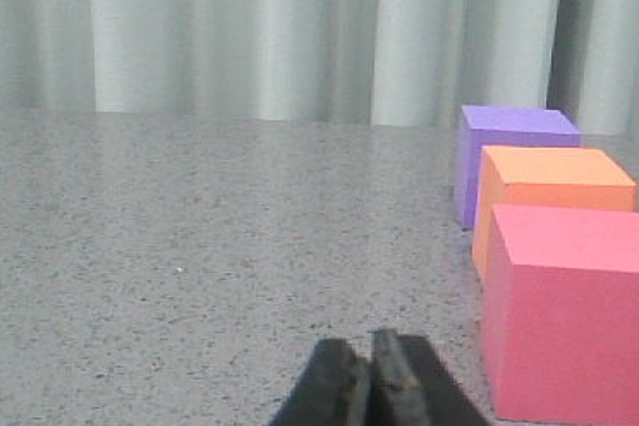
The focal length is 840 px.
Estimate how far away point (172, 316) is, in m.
0.364
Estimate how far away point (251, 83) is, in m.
0.724
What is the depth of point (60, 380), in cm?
31.2
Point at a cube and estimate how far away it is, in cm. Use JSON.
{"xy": [584, 286], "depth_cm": 28.2}
